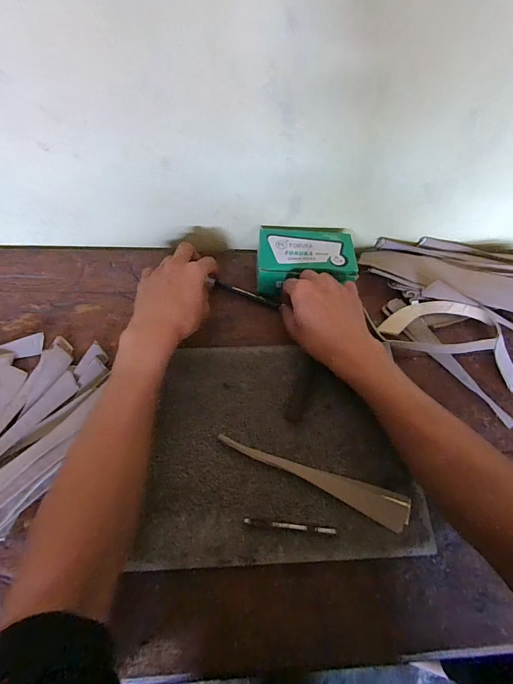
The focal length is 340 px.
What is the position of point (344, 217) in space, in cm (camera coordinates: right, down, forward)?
(11.4, -16.1, 44.2)

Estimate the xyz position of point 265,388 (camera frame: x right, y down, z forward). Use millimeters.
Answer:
(9, 52, 381)

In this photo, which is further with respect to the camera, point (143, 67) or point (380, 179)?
point (380, 179)

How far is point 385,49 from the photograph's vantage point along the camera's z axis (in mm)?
269

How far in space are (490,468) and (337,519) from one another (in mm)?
141

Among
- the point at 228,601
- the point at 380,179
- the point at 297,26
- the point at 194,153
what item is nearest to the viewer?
the point at 297,26

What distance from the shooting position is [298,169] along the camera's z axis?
0.371 meters

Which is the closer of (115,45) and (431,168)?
(115,45)

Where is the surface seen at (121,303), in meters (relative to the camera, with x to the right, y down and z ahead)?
(-0.172, -0.049, 0.433)

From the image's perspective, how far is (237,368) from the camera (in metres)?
0.387

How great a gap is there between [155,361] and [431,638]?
36.0 centimetres

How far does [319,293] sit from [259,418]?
147 mm

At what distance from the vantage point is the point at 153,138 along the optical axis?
1.096ft

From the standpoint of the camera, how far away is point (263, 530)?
32.1 centimetres

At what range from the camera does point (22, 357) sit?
38.4 centimetres

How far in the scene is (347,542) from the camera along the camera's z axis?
0.321 meters

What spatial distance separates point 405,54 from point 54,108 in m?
0.303

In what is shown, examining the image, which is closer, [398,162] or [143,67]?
[143,67]

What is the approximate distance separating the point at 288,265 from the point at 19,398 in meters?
0.331

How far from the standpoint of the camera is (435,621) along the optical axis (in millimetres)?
318

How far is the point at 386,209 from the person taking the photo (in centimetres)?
43.2

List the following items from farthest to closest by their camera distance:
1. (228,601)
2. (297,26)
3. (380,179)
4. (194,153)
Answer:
(380,179) > (194,153) > (228,601) > (297,26)

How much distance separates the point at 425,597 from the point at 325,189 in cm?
43.6
